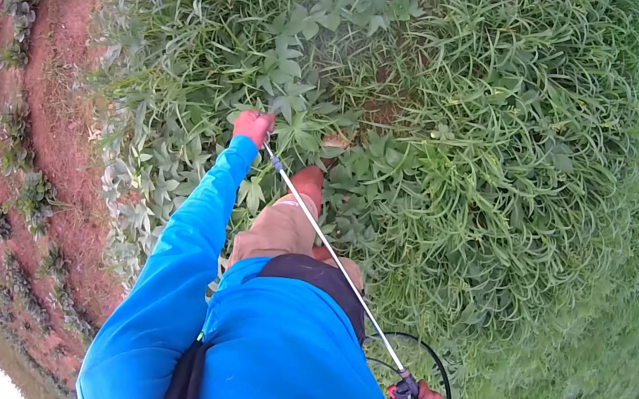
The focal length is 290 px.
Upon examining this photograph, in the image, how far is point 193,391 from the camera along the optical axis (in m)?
0.17

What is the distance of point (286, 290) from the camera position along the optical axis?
1.511 feet

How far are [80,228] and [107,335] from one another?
2095 mm

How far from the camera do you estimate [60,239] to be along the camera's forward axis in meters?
1.59

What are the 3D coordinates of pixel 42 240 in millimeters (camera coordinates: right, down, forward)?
(-2338, 380, 1621)

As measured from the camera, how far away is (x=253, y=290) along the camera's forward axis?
0.47m

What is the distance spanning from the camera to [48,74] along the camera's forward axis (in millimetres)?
1088

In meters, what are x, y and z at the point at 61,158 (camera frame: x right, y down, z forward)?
(-1.698, -0.268, 1.356)

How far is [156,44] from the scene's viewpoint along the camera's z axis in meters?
0.76

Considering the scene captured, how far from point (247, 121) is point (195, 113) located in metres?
0.41

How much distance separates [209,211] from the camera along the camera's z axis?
43.1 centimetres

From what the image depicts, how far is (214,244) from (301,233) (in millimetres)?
259

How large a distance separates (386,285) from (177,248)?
87.4 cm

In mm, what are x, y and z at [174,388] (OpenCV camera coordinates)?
(-107, 148, 169)

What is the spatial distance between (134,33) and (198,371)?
3.217 feet

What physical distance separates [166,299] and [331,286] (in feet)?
1.07

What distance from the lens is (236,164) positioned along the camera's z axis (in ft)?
1.61

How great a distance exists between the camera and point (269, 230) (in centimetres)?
60.8
